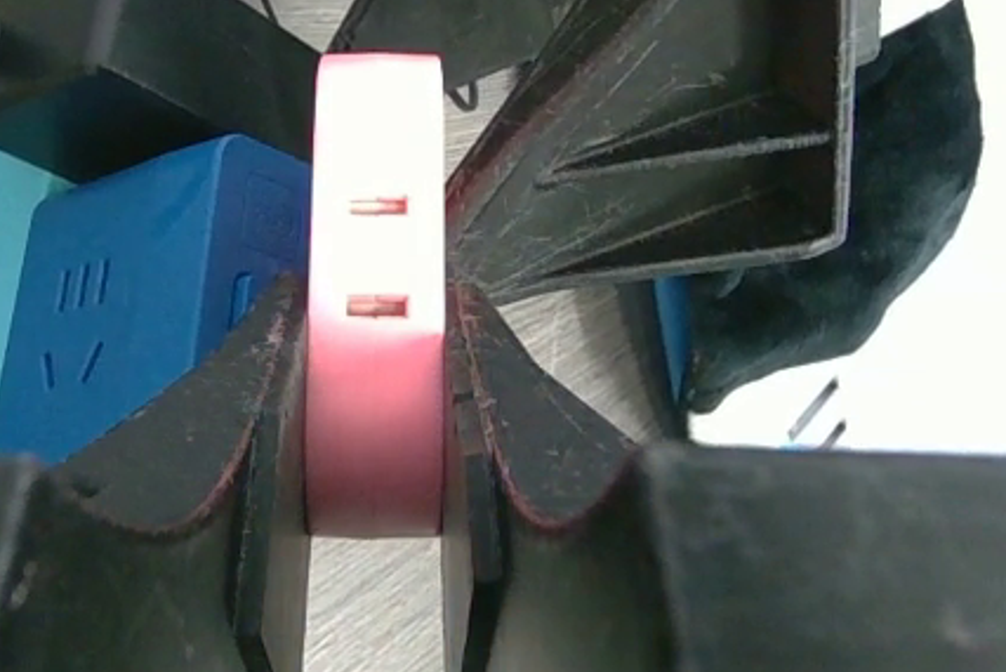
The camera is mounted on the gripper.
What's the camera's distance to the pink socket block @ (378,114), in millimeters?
129 mm
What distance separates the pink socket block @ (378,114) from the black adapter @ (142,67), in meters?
0.059 m
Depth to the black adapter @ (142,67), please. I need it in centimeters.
17.1 cm
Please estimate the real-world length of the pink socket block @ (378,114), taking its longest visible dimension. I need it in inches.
2.3 in
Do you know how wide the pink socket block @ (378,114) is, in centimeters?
1.6 cm
